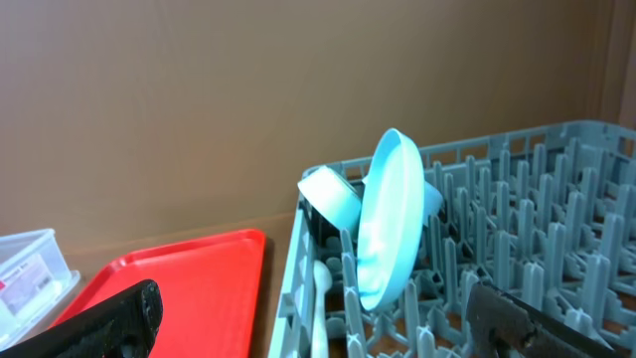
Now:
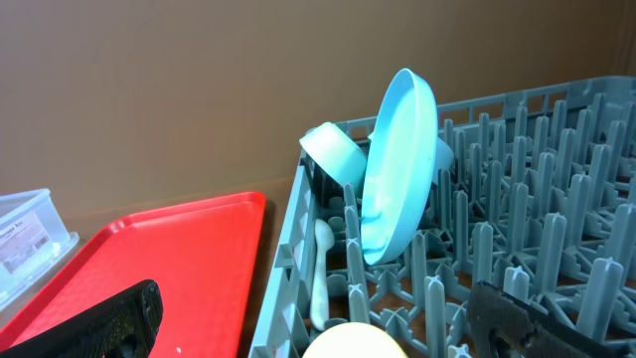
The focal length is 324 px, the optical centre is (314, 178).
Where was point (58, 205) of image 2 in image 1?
[60, 244]
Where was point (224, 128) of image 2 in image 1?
[224, 168]
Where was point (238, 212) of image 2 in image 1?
[238, 250]
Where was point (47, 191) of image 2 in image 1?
[51, 231]
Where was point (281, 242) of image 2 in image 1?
[284, 290]
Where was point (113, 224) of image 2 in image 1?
[115, 261]
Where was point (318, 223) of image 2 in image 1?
[316, 265]
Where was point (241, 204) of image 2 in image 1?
[241, 242]
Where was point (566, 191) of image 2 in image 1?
[547, 233]
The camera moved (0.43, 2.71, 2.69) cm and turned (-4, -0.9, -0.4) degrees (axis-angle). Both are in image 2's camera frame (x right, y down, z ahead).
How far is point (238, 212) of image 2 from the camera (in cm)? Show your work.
In image 1: (238, 250)
Lens distortion: small
Without the rotation = (238, 250) rotated by (4, 0.9, 0.4) degrees = (244, 226)
Shift in y = 226 - 212 = 14 px
Pixels from centre = 226 - 178 = 48 px
Depth = (focal length * move down - pixels from centre * move ahead) / shift = (324 * 2.71 - 48 * 2.69) / 14 = (878.04 - 129.12) / 14 = 748.92 / 14 = 53.5 cm
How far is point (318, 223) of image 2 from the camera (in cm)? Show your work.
In image 1: (316, 265)
Lens distortion: small
Without the rotation = (316, 265) rotated by (4, 0.9, 0.4) degrees = (320, 241)
Shift in y = 241 - 223 = 18 px
Pixels from centre = 241 - 178 = 63 px
Depth = (focal length * move down - pixels from centre * move ahead) / shift = (324 * 2.71 - 63 * 2.69) / 18 = (878.04 - 169.47) / 18 = 708.57 / 18 = 39.4 cm
